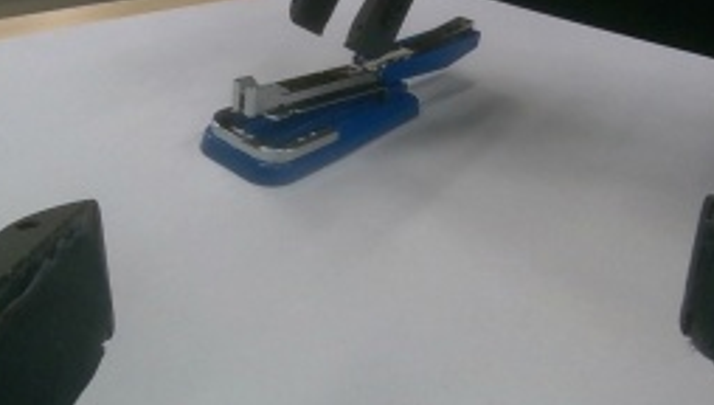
Let me know the depth of the bright metal staple channel at pixel (307, 88). Reply in plain English. Approximately 310 millimeters.
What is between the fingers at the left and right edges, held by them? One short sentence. Those two fingers are open and aren't holding anything.
Looking from the camera, how much further away is the point at (296, 130) than the point at (195, 251)? Reply in plain English. That's about 61 millimeters.
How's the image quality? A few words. Dim, soft and slightly blurry.
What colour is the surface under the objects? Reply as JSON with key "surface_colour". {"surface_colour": "white"}
